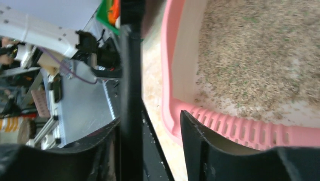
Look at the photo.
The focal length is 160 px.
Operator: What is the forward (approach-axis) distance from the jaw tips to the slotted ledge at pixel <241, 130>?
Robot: 26 millimetres forward.
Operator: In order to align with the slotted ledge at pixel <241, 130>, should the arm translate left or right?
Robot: Right, that's it.
